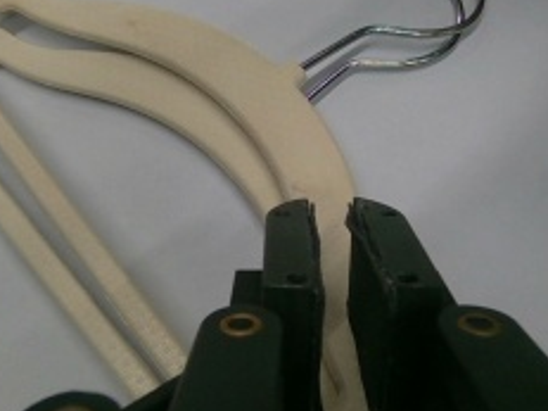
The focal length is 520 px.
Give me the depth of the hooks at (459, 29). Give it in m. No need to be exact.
approx. 0.16 metres
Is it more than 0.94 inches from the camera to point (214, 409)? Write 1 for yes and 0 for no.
1
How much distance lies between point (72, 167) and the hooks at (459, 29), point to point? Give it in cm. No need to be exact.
approx. 12 centimetres
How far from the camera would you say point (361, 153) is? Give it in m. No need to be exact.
approx. 0.14 metres
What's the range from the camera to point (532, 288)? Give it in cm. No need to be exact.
approx. 13 centimetres
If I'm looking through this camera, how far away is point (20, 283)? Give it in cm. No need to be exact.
approx. 12 centimetres
